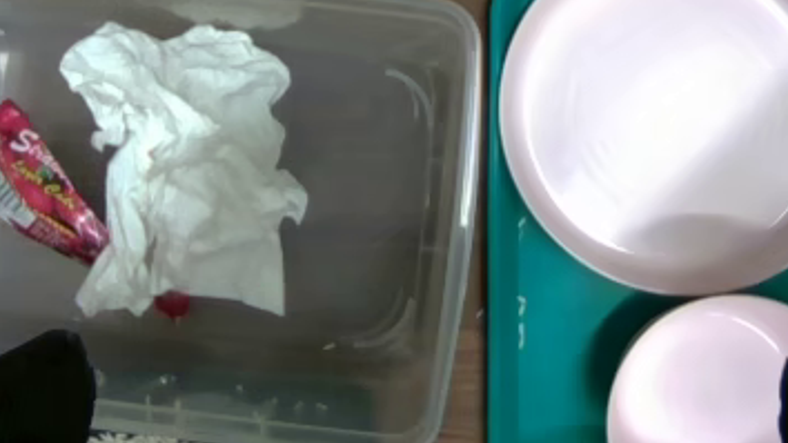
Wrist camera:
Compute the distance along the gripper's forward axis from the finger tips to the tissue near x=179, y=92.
~25 centimetres.

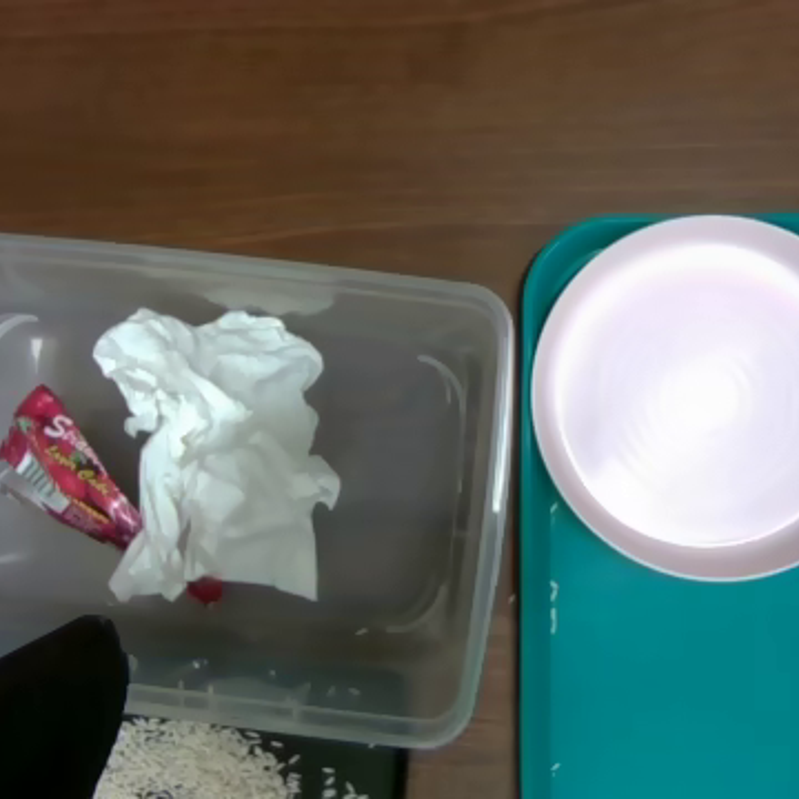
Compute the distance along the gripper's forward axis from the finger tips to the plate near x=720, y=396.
~28 centimetres.

